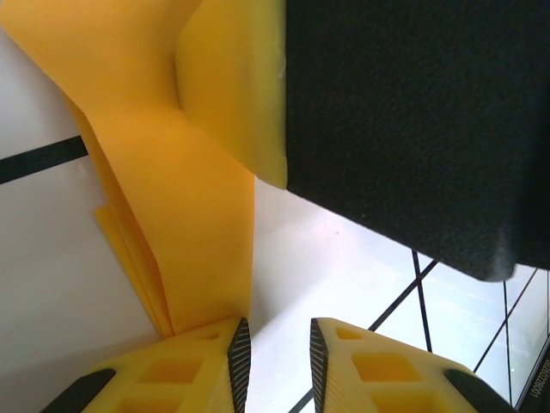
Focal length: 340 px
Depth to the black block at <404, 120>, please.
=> 1.5 in
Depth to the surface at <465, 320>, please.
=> 7.7 in
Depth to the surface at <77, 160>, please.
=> 2.6 in
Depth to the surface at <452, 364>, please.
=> 2.6 in
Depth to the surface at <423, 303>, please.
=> 6.3 in
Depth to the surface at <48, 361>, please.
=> 2.6 in
